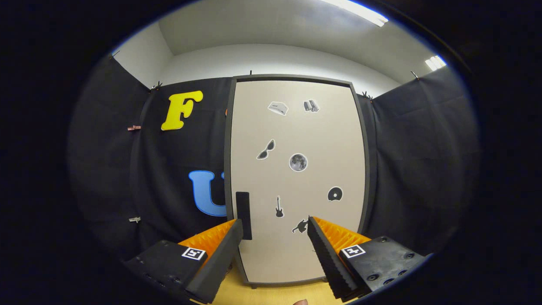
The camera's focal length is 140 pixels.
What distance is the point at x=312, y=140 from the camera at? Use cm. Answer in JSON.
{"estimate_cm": 33}
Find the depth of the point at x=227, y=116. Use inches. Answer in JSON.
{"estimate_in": 13}
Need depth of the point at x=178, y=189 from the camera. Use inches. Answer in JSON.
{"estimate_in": 27}
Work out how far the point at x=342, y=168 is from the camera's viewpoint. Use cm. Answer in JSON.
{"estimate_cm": 32}
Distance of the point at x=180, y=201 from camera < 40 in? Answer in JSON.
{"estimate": true}
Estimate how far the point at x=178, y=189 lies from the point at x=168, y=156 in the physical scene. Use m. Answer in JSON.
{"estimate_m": 0.24}
